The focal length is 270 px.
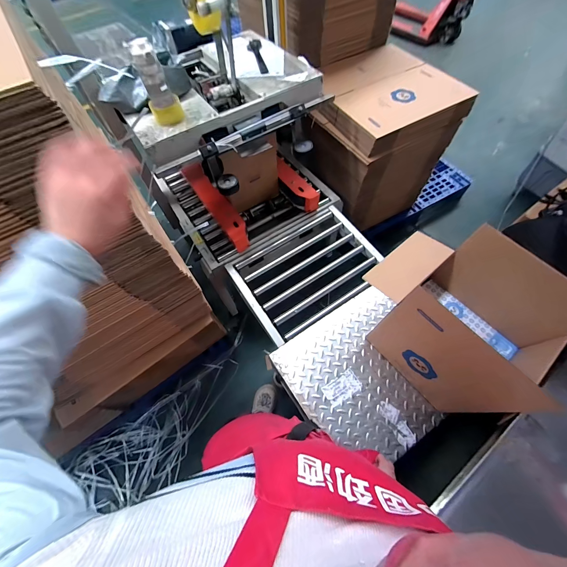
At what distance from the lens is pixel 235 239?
1135 mm

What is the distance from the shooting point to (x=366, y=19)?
4.259ft

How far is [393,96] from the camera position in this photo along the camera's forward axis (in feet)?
3.93

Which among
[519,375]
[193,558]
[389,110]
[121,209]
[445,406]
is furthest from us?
[389,110]

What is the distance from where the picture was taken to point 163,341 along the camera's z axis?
982mm

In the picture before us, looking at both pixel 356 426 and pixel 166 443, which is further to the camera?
pixel 166 443

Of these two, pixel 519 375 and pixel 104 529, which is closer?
pixel 104 529

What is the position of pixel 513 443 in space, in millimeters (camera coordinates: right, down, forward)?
(537, 375, 625)

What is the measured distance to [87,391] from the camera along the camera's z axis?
905 mm

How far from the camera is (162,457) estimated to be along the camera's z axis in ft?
4.33

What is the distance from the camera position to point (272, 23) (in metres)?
1.08

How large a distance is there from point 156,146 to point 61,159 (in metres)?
0.64

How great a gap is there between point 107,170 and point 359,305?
959 millimetres

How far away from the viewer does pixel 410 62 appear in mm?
1341

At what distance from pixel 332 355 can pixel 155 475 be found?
1071mm

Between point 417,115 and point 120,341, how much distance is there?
4.509ft

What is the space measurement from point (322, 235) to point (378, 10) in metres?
1.09

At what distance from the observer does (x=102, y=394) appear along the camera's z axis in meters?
0.95

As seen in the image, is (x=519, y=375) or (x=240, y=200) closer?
(x=519, y=375)

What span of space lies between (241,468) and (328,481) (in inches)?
3.53

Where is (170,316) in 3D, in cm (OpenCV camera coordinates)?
(-36.0, 10.5, 85.1)

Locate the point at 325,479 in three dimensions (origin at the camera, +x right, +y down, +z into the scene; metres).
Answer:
(0.043, 0.199, 0.272)

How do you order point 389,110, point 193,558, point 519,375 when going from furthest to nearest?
point 389,110, point 519,375, point 193,558
